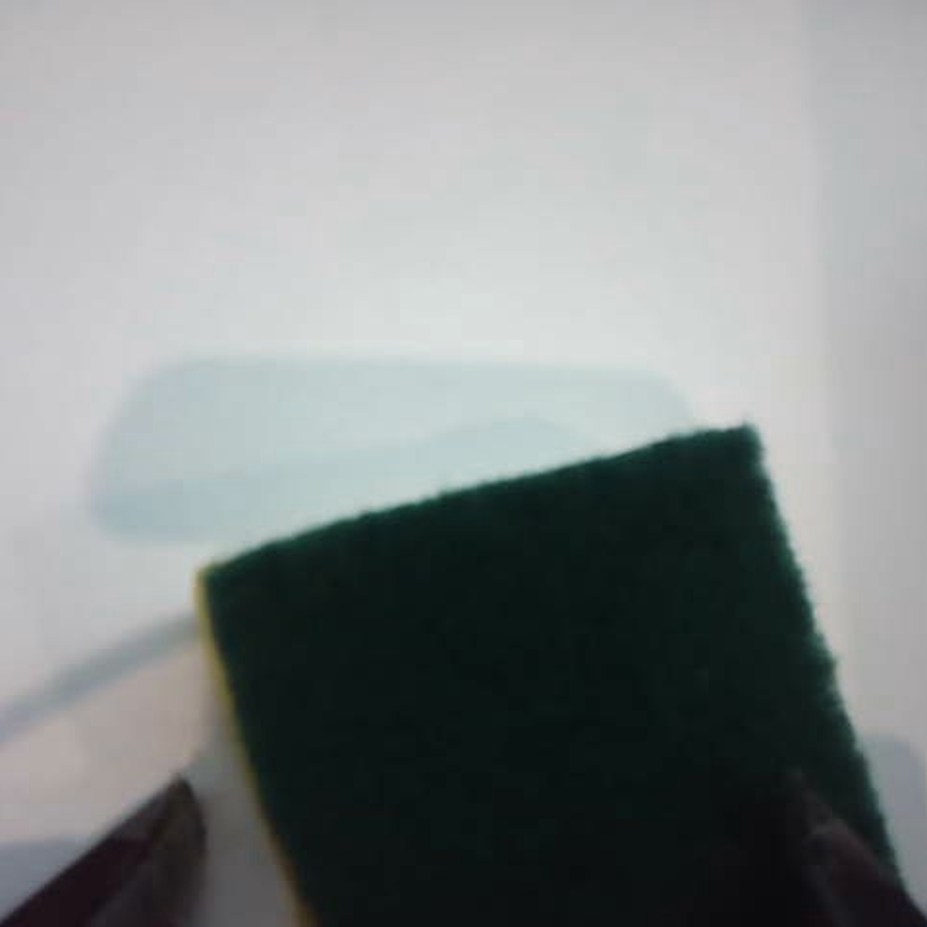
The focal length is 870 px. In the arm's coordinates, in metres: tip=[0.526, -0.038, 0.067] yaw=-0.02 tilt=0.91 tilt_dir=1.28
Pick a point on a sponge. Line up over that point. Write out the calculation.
Sponge: at (537, 676)
Going straight down, the gripper lands at: (485, 817)
Offset right in the image ~ 0.004 m
Offset up in the image ~ 0.015 m
Image right, in the arm's axes = (cos(yaw), sin(yaw)) = (cos(-0.02), sin(-0.02)) = (1.000, -0.020)
Image up, in the arm's axes = (-sin(yaw), cos(yaw)) = (0.020, 1.000)
Move = offset right * image right + offset up * image up = 0.004 * (1.000, -0.020) + 0.015 * (0.020, 1.000) = (0.004, 0.015) m
Goal = tip + move = (0.526, -0.038) + (0.004, 0.015) = (0.530, -0.023) m
Distance to move = sqrt(0.004**2 + 0.015**2) = 0.016 m
Already lined up (within 0.02 m)? 0.016 < 0.02, so yes
